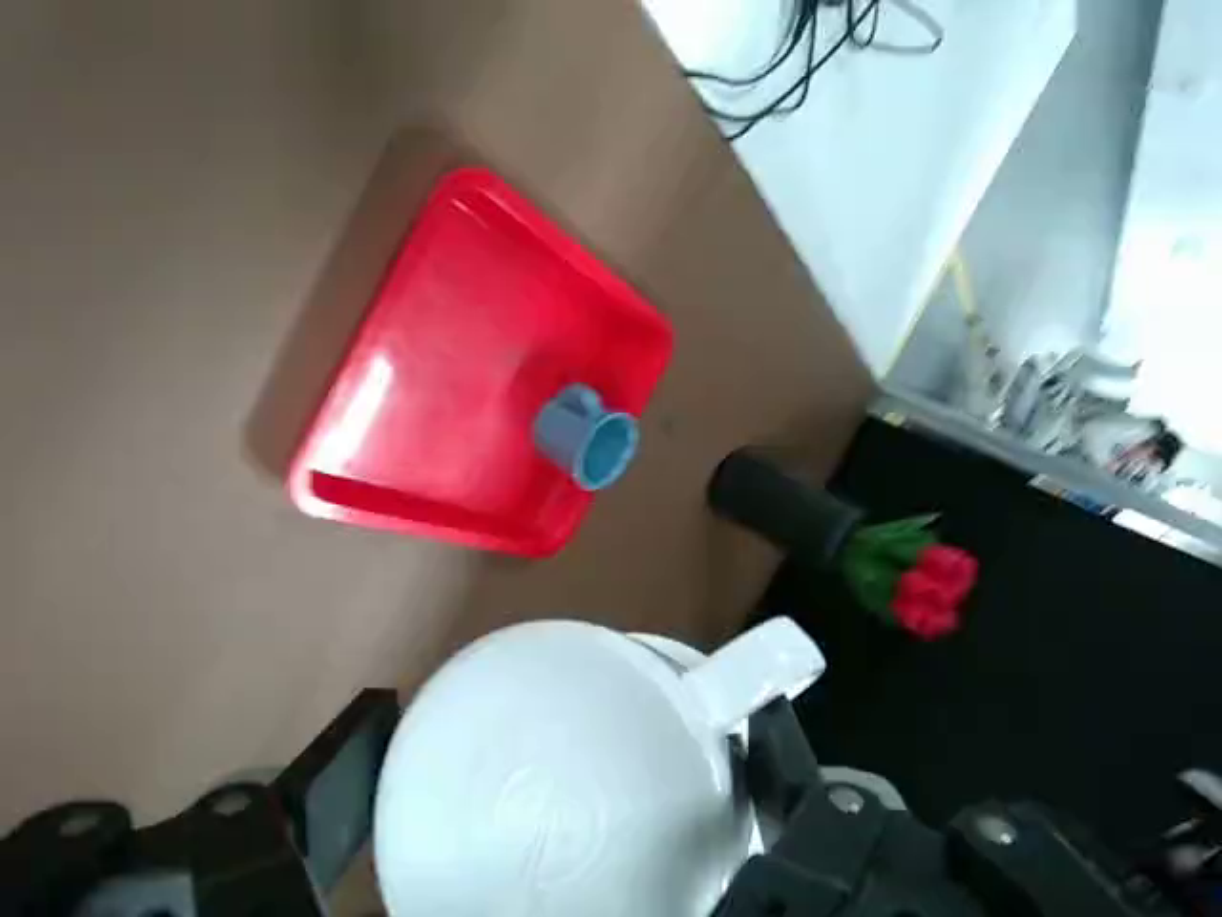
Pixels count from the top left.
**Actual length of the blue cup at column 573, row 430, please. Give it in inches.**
My estimate is 4 inches.

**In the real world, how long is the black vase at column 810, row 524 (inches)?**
Maybe 7 inches.

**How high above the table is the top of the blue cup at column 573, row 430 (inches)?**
Its top is 3 inches up.

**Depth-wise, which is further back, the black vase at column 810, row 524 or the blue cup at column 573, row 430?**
The black vase sits farther back.

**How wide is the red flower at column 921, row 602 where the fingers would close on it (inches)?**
Looks like 3 inches.

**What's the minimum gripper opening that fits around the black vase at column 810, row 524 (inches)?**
I'd estimate 3 inches.

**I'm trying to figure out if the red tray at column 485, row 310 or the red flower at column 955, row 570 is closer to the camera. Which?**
Pretty sure it's the red tray.

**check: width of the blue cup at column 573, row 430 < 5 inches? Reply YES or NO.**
YES

